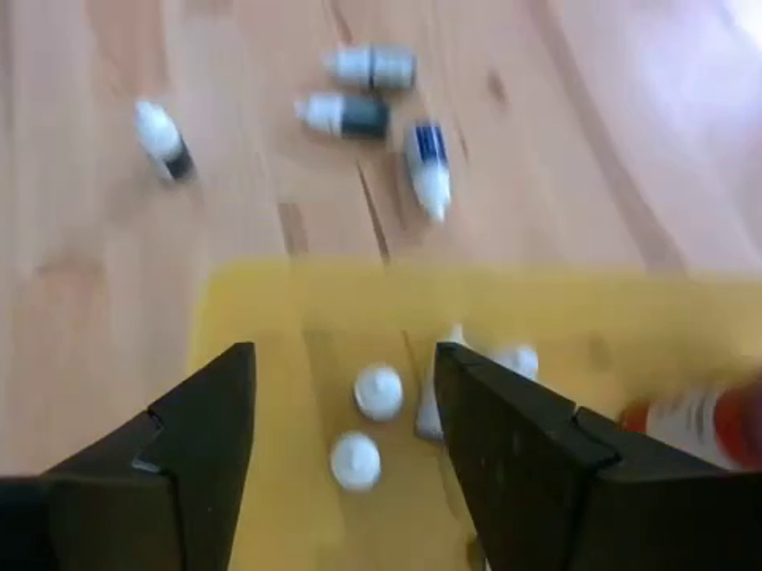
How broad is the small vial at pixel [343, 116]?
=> 19 mm
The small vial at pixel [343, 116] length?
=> 47 mm
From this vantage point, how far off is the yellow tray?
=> 231 mm
